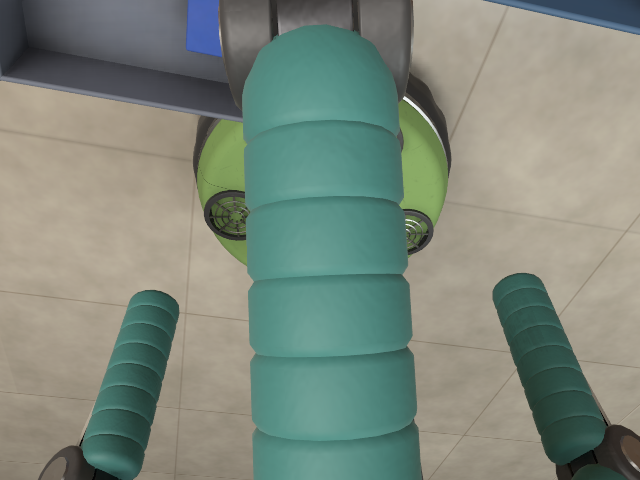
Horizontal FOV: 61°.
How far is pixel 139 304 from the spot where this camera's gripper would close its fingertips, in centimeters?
5.7

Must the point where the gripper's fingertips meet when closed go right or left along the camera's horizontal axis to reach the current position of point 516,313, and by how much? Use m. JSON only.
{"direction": "right", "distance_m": 0.047}

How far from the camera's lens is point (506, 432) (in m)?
2.32

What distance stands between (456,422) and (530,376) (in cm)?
230.9

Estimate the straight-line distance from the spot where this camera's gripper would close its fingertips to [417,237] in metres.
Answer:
1.11

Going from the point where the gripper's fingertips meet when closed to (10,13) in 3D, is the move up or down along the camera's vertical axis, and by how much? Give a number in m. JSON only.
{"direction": "up", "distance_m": 0.140}

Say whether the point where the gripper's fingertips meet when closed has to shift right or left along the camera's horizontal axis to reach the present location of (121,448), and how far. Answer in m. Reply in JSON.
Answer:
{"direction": "left", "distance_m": 0.045}

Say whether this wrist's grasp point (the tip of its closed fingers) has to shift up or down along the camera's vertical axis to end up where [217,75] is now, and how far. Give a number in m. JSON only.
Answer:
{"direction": "up", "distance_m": 0.116}

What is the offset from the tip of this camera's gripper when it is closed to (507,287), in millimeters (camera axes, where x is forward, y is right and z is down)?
(11, 47, 19)

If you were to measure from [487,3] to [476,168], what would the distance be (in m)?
0.41

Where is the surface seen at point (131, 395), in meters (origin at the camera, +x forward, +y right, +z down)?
(0.125, -0.043, 0.036)

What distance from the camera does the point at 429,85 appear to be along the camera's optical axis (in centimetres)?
122.4

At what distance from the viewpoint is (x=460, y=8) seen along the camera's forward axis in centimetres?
110.9

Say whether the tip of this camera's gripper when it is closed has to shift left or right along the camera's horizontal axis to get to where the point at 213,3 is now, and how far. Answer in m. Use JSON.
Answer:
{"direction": "left", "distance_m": 0.068}

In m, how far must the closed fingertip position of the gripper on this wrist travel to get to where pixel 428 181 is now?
1.01

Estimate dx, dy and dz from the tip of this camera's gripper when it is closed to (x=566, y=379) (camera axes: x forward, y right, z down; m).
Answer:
(-0.011, 0.053, 0.037)

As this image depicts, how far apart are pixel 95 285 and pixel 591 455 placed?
171.8cm

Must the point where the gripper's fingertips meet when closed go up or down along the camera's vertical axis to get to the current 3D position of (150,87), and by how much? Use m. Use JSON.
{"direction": "up", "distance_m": 0.101}

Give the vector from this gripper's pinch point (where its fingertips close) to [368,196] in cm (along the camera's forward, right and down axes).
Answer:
(-9.0, 0.1, 0.3)

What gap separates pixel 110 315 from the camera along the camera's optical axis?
1758 mm
